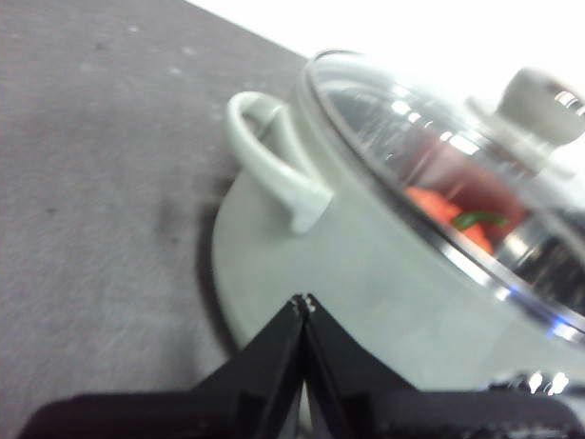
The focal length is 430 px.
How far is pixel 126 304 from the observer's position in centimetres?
23.9

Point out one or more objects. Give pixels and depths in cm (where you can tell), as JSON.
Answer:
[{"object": "steamer", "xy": [353, 269], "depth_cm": 18.3}, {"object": "pumpkin", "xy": [448, 207]}, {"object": "glass lid", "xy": [438, 154]}]

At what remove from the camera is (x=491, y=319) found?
162 millimetres

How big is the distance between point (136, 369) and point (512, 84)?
241 millimetres

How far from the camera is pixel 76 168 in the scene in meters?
0.296

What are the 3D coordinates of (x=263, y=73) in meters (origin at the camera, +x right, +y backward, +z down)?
(-0.040, -0.613, -0.206)

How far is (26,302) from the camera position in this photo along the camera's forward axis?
0.213 m

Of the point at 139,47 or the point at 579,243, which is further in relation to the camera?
the point at 139,47

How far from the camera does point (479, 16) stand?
79.4 cm

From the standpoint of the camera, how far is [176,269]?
0.900 ft

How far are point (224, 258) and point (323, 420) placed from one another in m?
0.169

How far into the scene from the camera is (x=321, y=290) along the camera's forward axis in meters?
0.196

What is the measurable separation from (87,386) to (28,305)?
0.166 ft

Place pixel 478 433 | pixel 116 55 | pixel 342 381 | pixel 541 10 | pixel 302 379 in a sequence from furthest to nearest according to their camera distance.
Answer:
pixel 541 10
pixel 116 55
pixel 302 379
pixel 342 381
pixel 478 433

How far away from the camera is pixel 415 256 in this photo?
0.164m

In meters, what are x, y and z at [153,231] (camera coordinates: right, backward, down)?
(-0.092, -0.288, 0.008)

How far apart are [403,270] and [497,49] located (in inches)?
33.40

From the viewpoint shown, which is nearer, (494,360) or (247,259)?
(494,360)
